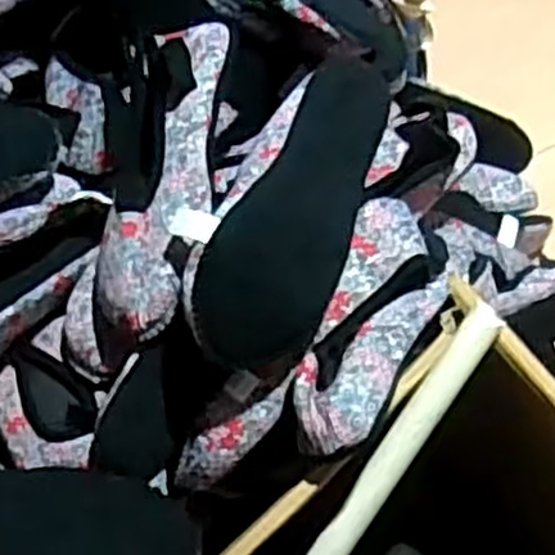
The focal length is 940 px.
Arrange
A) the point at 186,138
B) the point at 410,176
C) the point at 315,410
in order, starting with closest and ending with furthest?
1. the point at 315,410
2. the point at 186,138
3. the point at 410,176

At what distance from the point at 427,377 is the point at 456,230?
0.211m

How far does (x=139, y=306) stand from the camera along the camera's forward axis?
660 mm

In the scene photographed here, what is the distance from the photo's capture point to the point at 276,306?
25.43 inches

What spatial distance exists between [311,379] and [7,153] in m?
0.310

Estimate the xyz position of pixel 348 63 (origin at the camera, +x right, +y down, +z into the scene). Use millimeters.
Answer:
(55, -166, 728)

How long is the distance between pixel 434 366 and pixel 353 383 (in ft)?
0.223

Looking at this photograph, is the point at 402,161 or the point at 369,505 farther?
the point at 402,161

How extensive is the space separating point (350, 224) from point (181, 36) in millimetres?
201

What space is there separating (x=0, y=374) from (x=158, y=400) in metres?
0.140

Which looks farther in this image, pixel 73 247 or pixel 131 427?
pixel 73 247

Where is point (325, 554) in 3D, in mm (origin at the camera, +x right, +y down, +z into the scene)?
(33, 189, 638)

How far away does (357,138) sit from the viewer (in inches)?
28.06

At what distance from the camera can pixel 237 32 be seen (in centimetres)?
83.1

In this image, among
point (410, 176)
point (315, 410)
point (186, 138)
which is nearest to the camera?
point (315, 410)

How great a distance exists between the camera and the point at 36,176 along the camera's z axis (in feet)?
2.313

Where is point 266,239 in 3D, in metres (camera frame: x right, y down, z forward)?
(-0.008, -0.026, 0.646)

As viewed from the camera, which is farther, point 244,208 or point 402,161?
point 402,161

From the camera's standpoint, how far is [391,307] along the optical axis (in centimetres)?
66.6

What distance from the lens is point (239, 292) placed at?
63.0 centimetres

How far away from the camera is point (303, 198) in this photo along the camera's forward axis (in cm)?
66.8

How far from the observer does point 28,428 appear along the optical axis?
0.692m

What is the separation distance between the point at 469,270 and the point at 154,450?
0.279 metres
